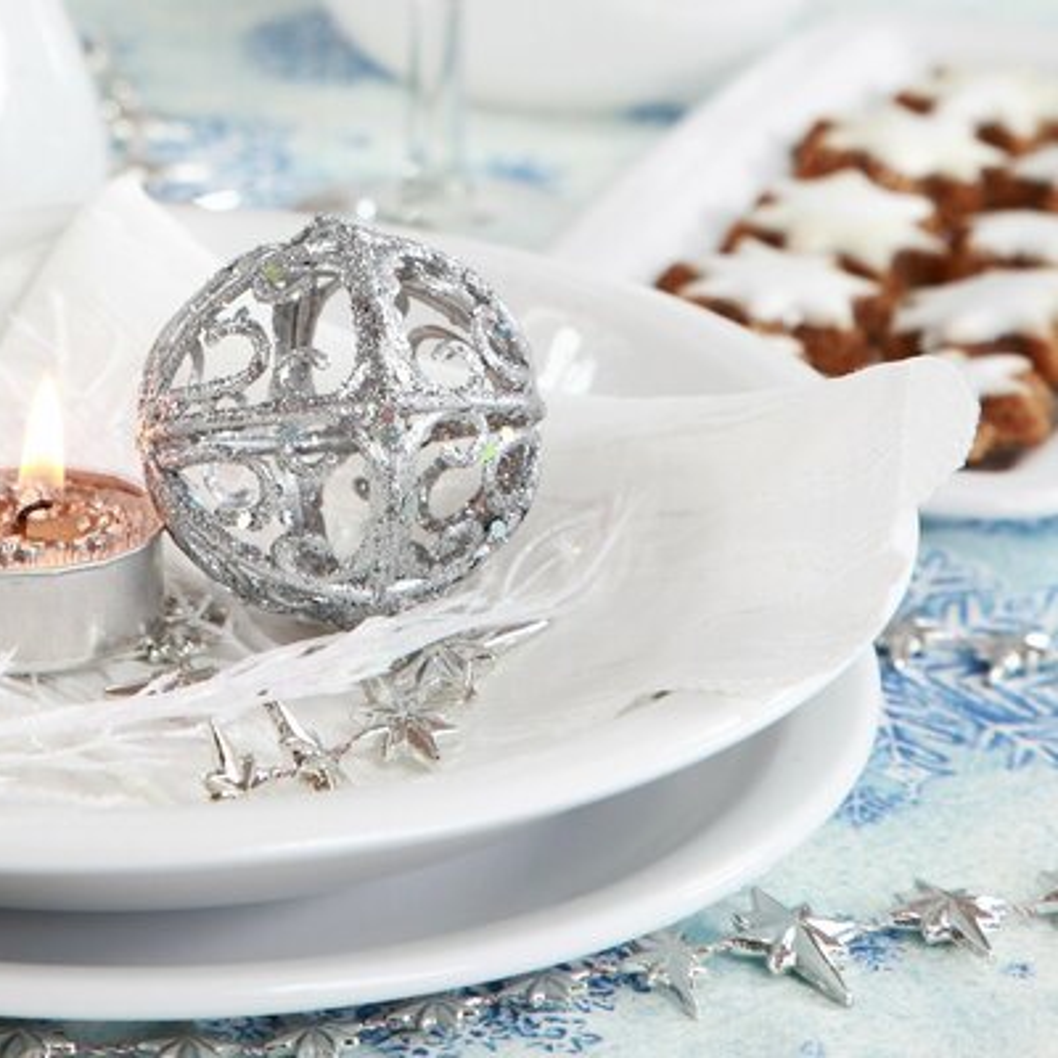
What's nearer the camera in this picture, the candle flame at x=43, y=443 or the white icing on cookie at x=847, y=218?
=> the candle flame
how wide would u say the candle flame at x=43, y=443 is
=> around 6 mm
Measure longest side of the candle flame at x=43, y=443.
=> around 16 mm
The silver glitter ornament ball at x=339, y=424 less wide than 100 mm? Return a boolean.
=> true
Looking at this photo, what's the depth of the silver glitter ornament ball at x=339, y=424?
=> around 485 mm
